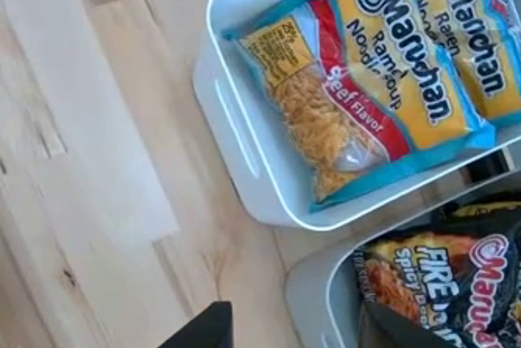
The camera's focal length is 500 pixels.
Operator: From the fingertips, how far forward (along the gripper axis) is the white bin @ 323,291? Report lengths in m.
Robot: ~0.150 m
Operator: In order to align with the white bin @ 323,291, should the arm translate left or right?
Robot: Right
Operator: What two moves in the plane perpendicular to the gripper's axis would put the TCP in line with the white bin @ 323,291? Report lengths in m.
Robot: 0.028 m to the right, then 0.066 m down
